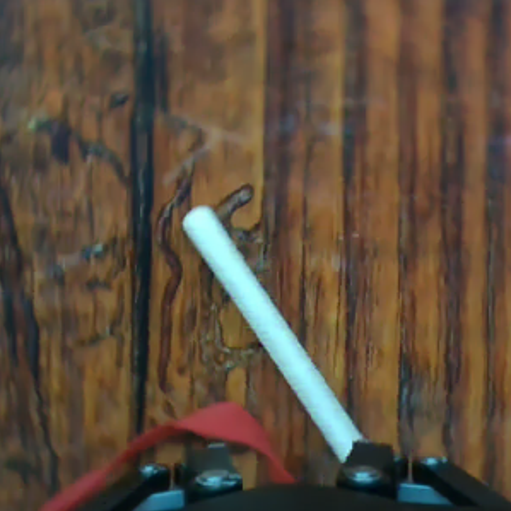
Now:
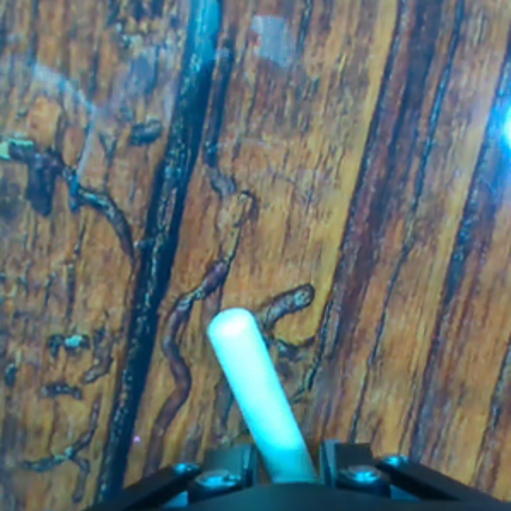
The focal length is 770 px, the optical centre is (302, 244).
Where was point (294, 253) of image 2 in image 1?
[233, 164]
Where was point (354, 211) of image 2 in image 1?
[267, 127]
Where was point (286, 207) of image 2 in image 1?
[221, 133]
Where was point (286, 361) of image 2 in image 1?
[244, 243]
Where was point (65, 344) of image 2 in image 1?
[93, 251]
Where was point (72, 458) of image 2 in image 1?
[111, 334]
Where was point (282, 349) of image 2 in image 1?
[240, 234]
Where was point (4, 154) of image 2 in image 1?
[33, 128]
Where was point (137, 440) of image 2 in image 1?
[153, 315]
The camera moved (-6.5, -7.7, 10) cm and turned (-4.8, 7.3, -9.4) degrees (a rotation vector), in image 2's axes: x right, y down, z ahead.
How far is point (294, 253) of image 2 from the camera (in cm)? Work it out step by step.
Same point in image 1: (233, 164)
Lens distortion: small
With the camera's turn undone = (233, 164) rotated by (4.8, -7.3, 9.4) degrees = (151, 77)
Disparity in y = 77 - 253 = -176 px
Pixels from centre = 77 - 244 = -167 px
Depth = (focal length * move down - pixels from centre * move ahead) / disparity = (770 * (-7.7) - (-167) * 10) / (-176) = (-5929 - (-1670)) / (-176) = -4259 / (-176) = 24.2 cm
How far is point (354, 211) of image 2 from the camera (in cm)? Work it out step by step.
Same point in image 1: (267, 127)
Lens distortion: small
With the camera's turn undone = (267, 127) rotated by (4.8, -7.3, 9.4) degrees = (192, 46)
Disparity in y = 46 - 211 = -165 px
Pixels from centre = 46 - 244 = -198 px
Depth = (focal length * move down - pixels from centre * move ahead) / disparity = (770 * (-7.7) - (-198) * 10) / (-165) = (-5929 - (-1980)) / (-165) = -3949 / (-165) = 23.9 cm
